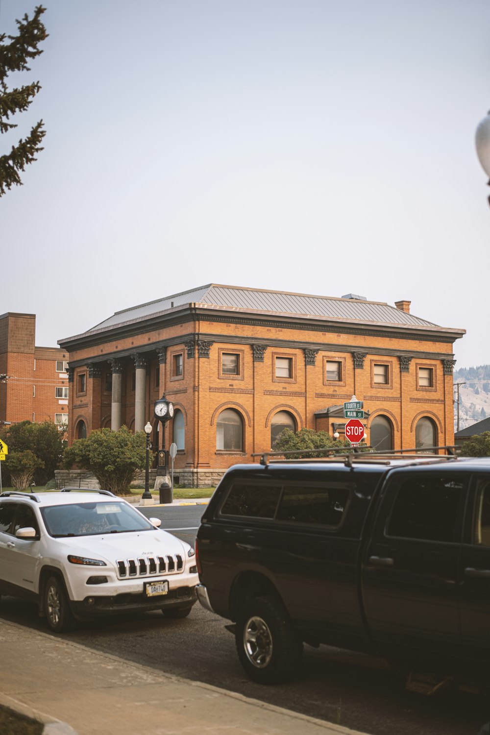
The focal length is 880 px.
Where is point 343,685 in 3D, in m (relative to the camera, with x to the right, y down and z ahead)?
(0.89, 2.86, 7.91)

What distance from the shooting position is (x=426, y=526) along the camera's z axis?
6.78 m

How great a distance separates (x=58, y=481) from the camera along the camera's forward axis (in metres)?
63.5

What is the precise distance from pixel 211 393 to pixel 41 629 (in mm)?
46316

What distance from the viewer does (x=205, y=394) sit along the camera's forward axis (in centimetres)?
5662

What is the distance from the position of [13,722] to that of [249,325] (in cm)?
5288

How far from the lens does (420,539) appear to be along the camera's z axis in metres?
6.74

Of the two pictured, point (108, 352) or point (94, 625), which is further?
point (108, 352)

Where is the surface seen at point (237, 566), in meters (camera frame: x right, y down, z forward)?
(-0.07, 1.86, 8.21)

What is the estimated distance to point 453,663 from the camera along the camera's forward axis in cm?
637

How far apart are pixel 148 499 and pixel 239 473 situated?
35.1m

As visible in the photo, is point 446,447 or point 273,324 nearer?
point 446,447

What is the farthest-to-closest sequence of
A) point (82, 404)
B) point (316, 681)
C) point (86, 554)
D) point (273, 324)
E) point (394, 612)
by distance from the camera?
point (82, 404) > point (273, 324) > point (86, 554) > point (316, 681) > point (394, 612)

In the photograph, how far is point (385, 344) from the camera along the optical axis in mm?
64312

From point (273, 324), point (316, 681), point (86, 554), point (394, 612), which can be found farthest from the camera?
point (273, 324)

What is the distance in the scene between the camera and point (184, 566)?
10.8 metres

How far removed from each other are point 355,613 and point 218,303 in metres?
53.0

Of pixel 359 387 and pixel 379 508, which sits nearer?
pixel 379 508

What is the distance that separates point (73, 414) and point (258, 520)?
218 ft

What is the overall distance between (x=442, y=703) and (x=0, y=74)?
24.8 ft

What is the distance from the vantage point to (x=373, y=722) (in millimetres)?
6801

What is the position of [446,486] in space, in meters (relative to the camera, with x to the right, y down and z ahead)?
(1.55, 0.91, 6.78)

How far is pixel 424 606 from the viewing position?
6551 mm
